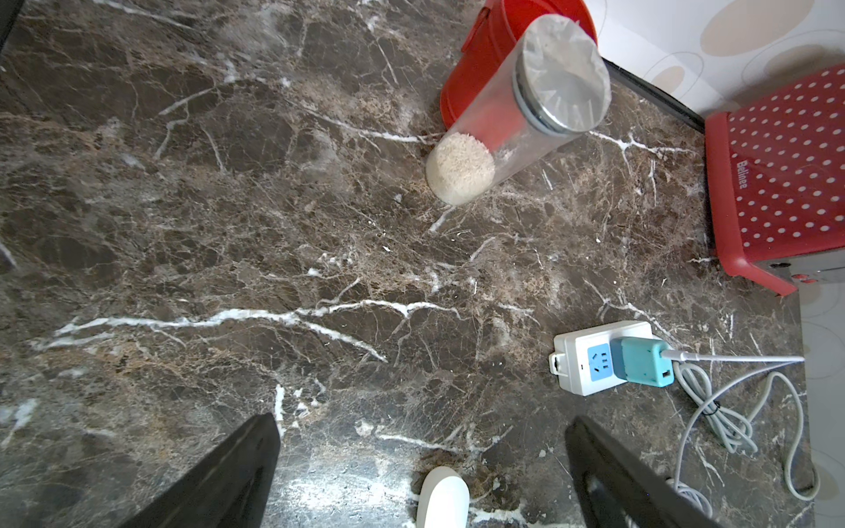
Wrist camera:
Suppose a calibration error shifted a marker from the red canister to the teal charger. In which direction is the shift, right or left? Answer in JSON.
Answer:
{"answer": "right"}
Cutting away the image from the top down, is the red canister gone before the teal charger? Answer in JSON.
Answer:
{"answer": "yes"}
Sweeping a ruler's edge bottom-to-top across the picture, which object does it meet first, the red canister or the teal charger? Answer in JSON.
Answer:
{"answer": "the teal charger"}
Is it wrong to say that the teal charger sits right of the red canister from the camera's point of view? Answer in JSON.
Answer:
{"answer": "no"}
